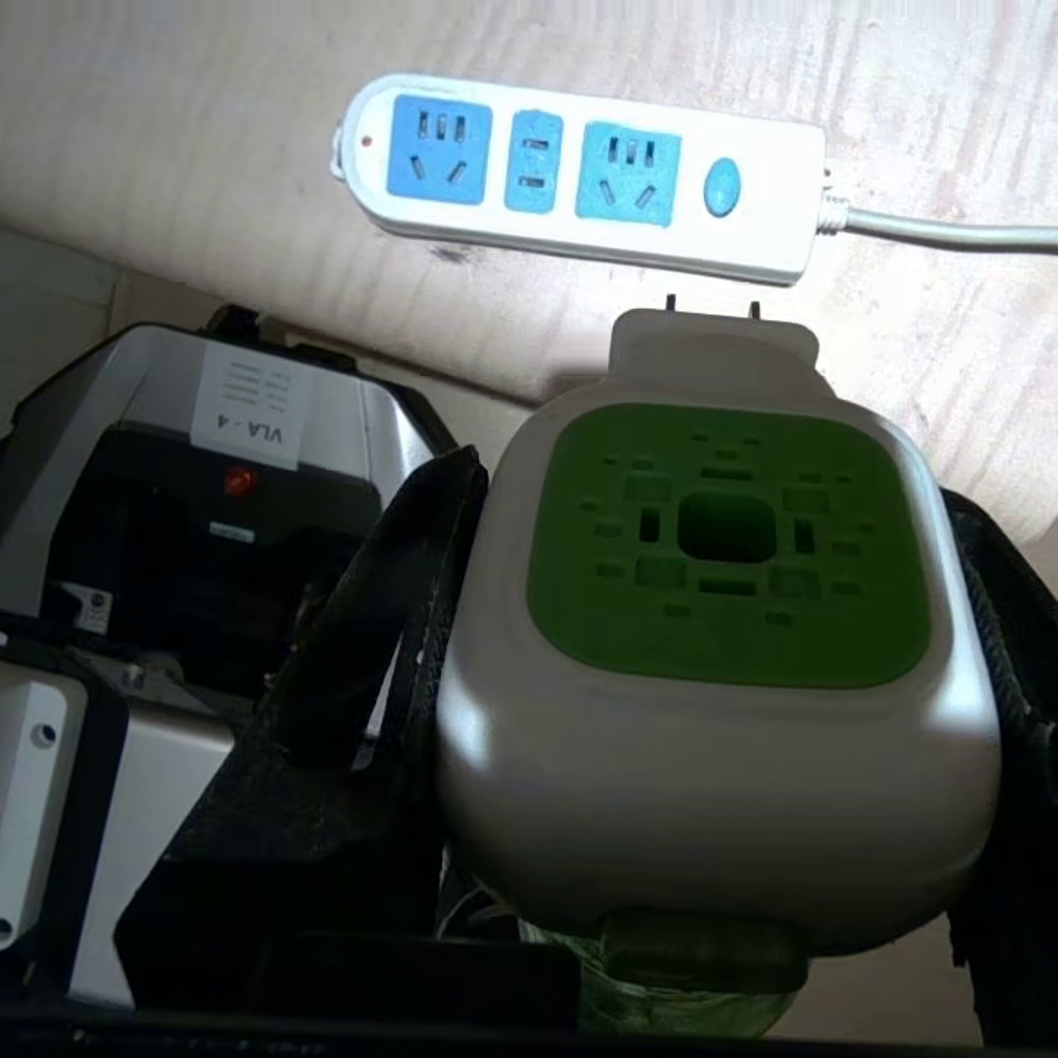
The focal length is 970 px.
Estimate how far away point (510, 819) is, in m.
0.079
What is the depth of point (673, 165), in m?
0.350
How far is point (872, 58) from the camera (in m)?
0.373
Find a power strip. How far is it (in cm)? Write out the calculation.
Position in the image: (587, 177)
Opposite edges: (336, 144), (819, 207)
Apparent size = sqrt((819 - 336)**2 + (207 - 144)**2) = 487 px
Actual size ~ 17.8 cm
Depth = focal length * actual size / apparent size = 970 * 17.8 / 487 = 35.5 cm
